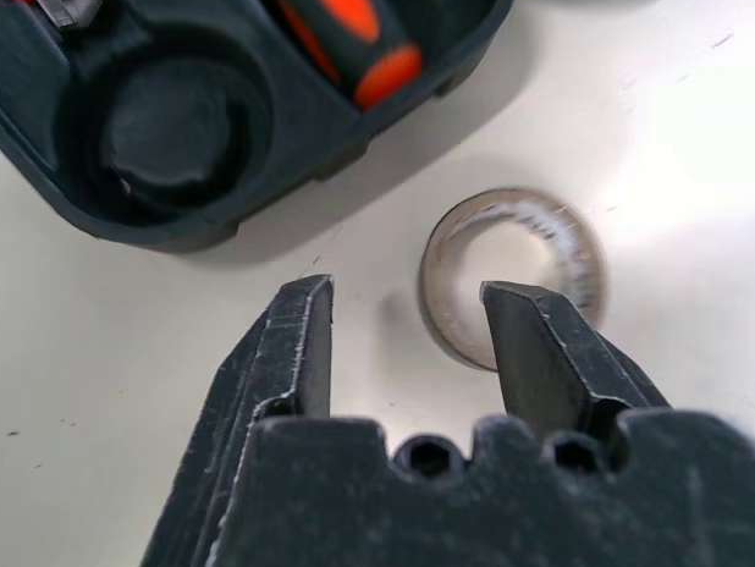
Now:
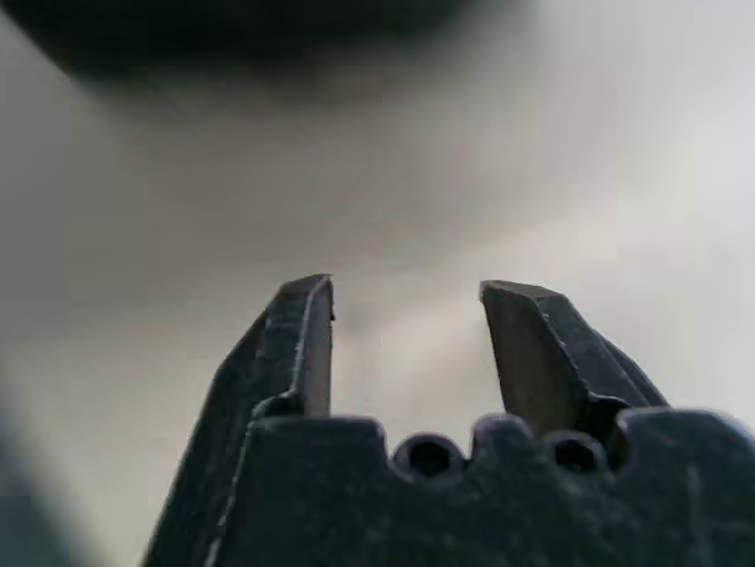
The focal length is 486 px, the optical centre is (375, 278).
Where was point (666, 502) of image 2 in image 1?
on the gripper
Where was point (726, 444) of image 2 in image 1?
on the gripper
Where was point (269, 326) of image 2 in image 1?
on the gripper
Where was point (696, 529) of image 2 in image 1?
on the gripper
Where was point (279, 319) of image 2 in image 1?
on the gripper
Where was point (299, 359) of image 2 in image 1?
on the gripper
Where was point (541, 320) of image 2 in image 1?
on the gripper
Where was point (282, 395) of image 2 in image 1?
on the gripper
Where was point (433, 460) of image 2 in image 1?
on the gripper
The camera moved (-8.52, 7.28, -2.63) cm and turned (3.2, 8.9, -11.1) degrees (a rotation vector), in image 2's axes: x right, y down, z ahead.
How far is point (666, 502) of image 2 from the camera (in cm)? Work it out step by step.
Same point in image 1: it moves with the camera, so can't triangulate
Depth ≈ 5.2 cm
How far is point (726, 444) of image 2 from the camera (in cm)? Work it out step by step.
Same point in image 1: it moves with the camera, so can't triangulate
Depth ≈ 5.7 cm
